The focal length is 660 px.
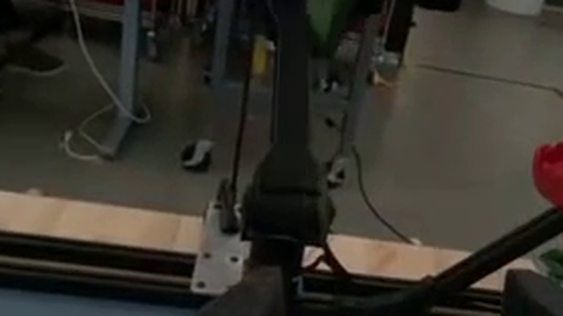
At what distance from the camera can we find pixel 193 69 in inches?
151.29

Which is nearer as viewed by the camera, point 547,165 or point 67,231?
point 547,165

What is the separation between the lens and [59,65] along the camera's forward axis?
3606mm

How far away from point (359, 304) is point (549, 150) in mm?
341

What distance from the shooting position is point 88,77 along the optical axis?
3.486 m

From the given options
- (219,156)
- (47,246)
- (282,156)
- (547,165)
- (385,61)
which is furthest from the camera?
(385,61)

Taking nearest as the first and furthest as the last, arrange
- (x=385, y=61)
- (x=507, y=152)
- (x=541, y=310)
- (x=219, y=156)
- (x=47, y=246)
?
(x=541, y=310)
(x=47, y=246)
(x=219, y=156)
(x=507, y=152)
(x=385, y=61)

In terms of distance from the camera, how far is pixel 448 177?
306.9 cm

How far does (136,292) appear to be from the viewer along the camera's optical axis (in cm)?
67.4

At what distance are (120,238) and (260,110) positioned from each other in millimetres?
2478

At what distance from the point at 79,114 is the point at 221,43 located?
778mm

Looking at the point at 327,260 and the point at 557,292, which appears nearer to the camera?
the point at 557,292

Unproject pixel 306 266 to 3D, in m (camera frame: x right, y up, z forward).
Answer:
(0.030, -0.122, 0.731)

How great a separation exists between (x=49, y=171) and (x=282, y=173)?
213.6cm

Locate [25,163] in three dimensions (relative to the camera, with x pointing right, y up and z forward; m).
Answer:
(-0.973, -0.023, 2.609)

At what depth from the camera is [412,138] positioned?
11.287ft

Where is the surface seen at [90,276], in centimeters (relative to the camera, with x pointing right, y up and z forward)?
(-19.3, -12.1, 68.3)

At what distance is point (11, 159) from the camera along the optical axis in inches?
103.47

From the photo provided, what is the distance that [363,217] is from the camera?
259.1cm

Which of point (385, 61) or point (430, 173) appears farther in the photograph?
point (385, 61)

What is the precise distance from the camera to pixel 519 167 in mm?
3323

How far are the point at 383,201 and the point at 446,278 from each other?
6.884ft

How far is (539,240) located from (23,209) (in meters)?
0.585
